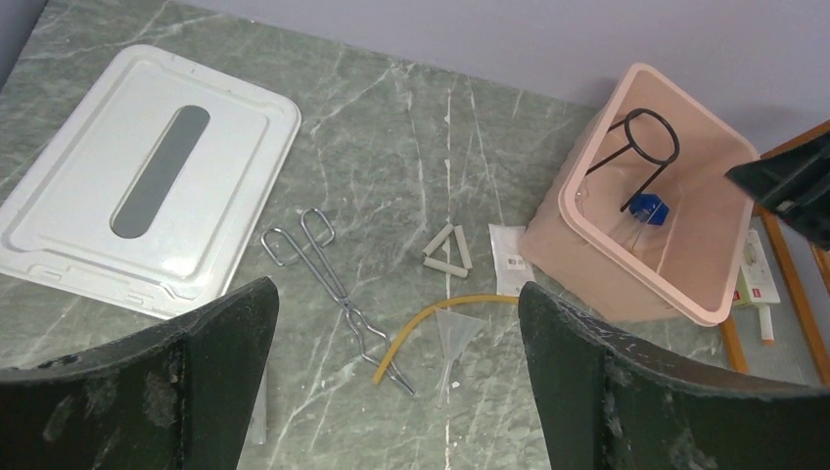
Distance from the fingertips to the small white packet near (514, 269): 41.5 cm.
